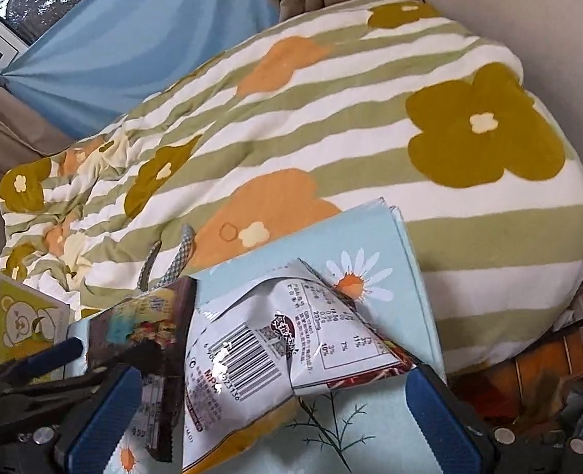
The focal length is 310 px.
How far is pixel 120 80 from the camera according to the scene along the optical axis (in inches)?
47.25

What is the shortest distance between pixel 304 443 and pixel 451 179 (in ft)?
1.281

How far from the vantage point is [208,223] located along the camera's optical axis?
1.812 ft

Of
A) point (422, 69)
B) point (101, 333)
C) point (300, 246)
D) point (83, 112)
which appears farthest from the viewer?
point (83, 112)

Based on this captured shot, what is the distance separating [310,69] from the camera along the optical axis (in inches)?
26.47

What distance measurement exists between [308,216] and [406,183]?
157 millimetres

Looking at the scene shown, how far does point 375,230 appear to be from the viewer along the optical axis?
0.698 ft

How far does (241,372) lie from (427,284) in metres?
0.323

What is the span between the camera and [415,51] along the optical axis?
0.559 m

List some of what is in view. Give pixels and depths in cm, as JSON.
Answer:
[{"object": "green-striped flower duvet", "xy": [323, 110], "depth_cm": 58.8}, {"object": "white snack packet", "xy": [272, 360], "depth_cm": 12.6}]

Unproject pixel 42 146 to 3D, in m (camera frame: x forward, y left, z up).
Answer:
(1.146, 1.210, 0.504)

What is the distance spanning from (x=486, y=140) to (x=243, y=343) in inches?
18.18

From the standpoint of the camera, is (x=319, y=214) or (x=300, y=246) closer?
(x=300, y=246)

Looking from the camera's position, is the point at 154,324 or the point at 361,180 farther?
the point at 361,180

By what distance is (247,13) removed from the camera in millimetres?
1098

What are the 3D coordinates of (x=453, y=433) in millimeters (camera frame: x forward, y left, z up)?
(69, -49, -55)

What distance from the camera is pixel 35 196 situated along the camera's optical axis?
90.5 cm

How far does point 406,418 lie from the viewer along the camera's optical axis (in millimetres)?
146
